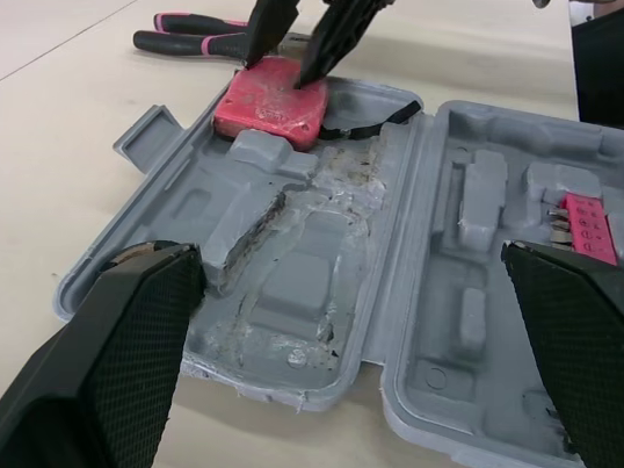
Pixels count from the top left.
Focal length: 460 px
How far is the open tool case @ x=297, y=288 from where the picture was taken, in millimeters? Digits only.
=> 194
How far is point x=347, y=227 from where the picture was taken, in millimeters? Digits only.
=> 219
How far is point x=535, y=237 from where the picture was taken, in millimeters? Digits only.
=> 211
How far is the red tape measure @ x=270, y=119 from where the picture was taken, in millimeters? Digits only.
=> 259
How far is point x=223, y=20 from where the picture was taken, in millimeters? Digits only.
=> 371
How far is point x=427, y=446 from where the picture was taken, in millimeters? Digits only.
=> 148
